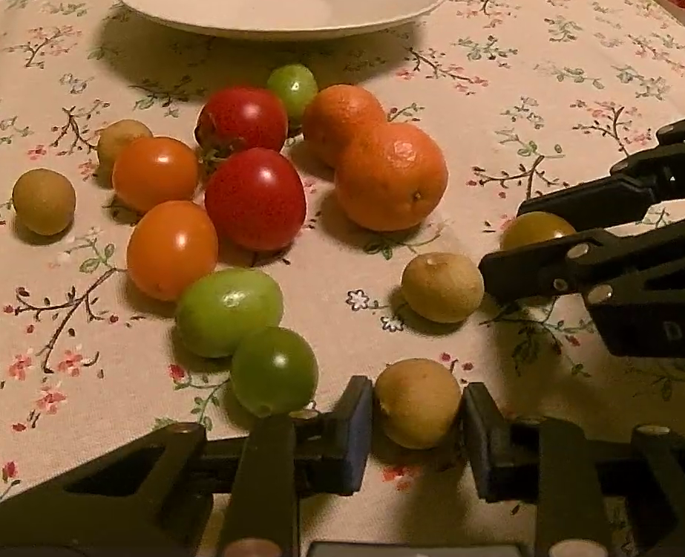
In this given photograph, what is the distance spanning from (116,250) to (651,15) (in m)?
0.498

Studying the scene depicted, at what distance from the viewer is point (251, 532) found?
0.222 ft

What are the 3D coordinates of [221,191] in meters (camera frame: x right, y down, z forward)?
(-0.044, -0.031, 0.193)

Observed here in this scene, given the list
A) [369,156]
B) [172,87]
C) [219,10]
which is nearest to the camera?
[369,156]

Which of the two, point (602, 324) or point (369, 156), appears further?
point (369, 156)

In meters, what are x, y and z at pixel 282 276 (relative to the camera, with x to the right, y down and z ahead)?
(-0.022, -0.001, 0.202)

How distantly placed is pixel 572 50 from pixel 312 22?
7.05 inches

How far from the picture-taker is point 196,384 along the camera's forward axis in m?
0.171

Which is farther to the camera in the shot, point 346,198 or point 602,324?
point 346,198

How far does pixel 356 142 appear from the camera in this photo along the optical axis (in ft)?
0.664

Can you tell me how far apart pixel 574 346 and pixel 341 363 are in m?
0.083

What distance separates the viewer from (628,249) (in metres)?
0.134

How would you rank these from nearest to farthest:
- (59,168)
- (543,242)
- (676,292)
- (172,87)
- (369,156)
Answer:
(676,292)
(543,242)
(369,156)
(59,168)
(172,87)

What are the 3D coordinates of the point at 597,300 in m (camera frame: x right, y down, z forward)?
(0.063, 0.006, 0.128)

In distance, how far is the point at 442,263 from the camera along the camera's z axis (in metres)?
0.183

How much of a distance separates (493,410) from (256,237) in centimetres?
10.8

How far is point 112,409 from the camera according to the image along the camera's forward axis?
0.162m

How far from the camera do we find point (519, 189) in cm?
23.6

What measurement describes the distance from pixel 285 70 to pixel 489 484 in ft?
0.686

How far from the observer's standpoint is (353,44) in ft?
1.026

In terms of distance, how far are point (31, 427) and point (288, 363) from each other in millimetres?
90

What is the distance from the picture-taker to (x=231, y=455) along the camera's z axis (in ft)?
0.319
